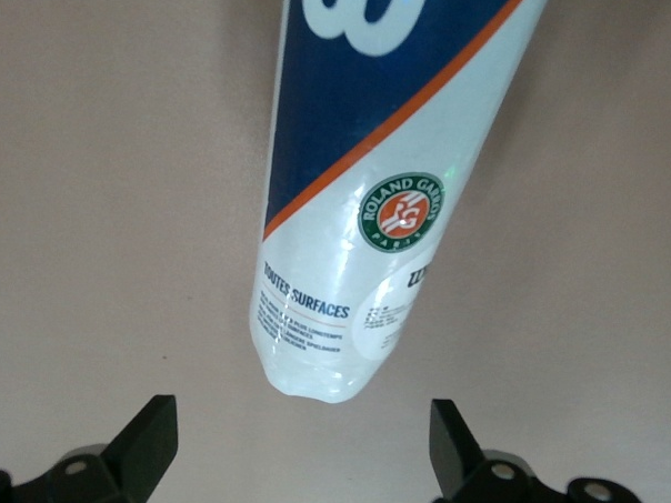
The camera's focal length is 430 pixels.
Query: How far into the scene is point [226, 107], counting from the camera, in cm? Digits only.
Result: 19.1
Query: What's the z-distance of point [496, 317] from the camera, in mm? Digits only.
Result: 255
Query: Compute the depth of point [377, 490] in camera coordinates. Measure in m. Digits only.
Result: 0.412
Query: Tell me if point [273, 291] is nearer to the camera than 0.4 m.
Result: Yes.
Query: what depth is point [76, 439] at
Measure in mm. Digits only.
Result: 407
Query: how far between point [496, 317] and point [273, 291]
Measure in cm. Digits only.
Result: 14.8
